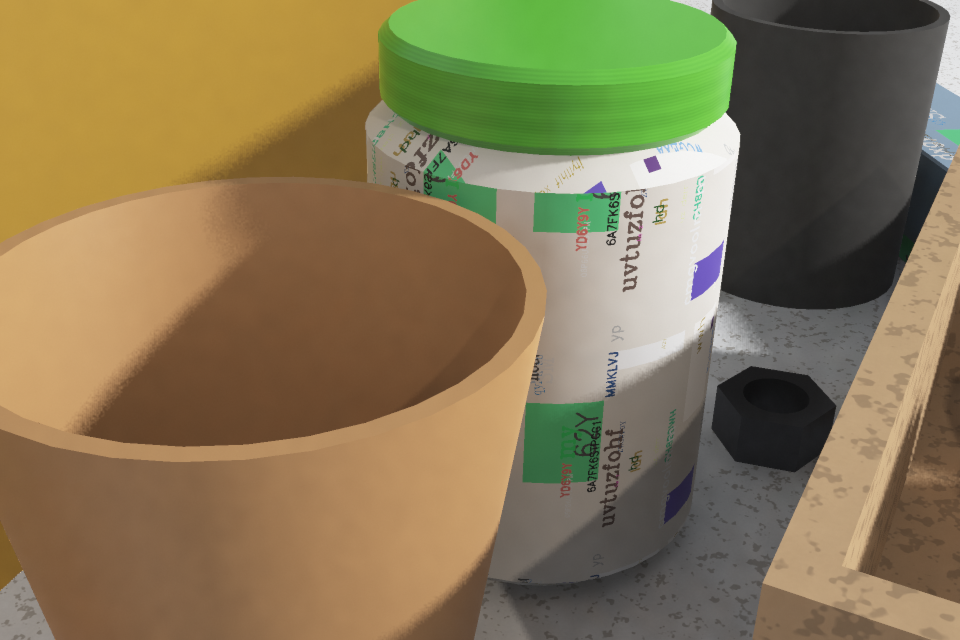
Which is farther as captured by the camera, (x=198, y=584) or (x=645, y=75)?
(x=645, y=75)

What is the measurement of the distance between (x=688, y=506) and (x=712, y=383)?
71 millimetres

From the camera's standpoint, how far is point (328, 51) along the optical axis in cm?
103.3

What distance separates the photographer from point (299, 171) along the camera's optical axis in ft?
3.350

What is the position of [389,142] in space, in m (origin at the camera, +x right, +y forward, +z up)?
(-0.017, 0.207, 0.033)

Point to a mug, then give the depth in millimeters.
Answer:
(825, 143), 328 millimeters

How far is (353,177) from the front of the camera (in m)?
1.133

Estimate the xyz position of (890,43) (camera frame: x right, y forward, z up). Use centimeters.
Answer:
(11.6, 31.4, 7.8)

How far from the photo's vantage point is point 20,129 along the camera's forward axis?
67.4 cm

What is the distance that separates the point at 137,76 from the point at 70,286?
2.069ft

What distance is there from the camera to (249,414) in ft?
0.703

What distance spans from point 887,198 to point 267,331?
8.43 inches

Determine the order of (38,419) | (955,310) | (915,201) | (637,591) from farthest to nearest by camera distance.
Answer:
(915,201) > (955,310) > (637,591) > (38,419)

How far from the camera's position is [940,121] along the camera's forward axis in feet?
1.301

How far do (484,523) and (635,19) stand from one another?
0.351 feet

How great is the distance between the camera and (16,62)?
66.1 cm

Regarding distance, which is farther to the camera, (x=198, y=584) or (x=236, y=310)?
(x=236, y=310)

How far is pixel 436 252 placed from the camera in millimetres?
194
